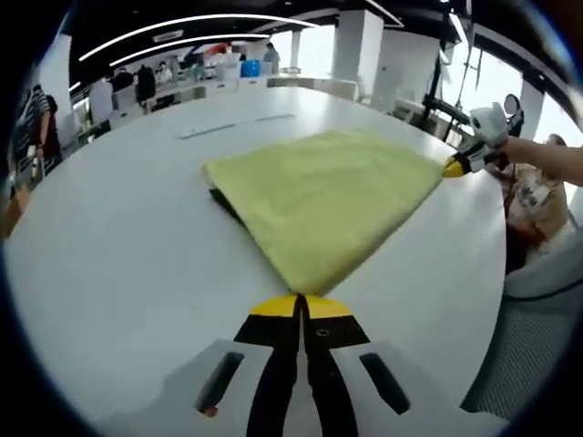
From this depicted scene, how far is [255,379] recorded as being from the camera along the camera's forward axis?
0.145 feet

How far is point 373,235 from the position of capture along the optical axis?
17.7cm

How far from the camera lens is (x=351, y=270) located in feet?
0.487

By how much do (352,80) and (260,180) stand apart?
161.42 inches

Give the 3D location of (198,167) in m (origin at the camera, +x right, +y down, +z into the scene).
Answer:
(-0.151, -0.070, 0.253)

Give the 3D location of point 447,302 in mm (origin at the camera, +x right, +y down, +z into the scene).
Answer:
(135, 80, 124)

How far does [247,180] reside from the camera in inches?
8.87

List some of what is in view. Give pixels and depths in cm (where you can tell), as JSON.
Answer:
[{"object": "yellow-green garment", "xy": [323, 196], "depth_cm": 20.6}, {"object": "white table", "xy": [118, 264]}, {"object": "thin strip", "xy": [215, 130], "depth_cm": 37.2}]

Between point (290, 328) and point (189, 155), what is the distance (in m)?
0.316

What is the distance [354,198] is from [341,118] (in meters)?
0.373

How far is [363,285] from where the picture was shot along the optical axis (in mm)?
141

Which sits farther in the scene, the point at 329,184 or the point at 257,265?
the point at 329,184

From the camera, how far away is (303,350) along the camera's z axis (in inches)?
3.97

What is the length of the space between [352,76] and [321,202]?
13.581 feet

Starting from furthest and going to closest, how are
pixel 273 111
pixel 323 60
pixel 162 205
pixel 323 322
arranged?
pixel 323 60 > pixel 273 111 > pixel 162 205 > pixel 323 322

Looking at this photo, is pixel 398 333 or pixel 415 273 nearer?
pixel 398 333

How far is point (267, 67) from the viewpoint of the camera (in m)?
2.562

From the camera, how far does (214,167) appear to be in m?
0.248
